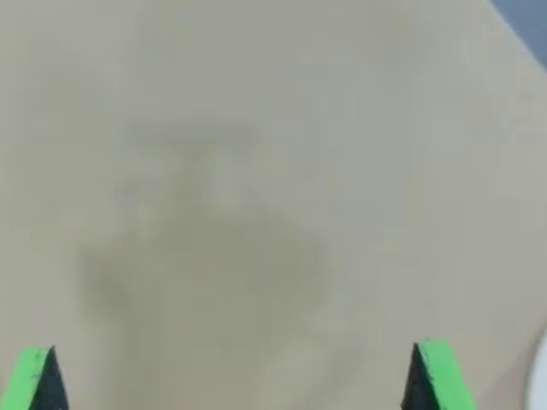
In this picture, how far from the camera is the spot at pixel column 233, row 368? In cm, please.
Approx. 41.9 cm.
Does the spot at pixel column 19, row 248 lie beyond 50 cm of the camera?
No.
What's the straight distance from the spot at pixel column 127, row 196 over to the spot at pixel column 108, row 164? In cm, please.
Approx. 2.5 cm.
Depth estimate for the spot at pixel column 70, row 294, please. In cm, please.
Approx. 40.2 cm.
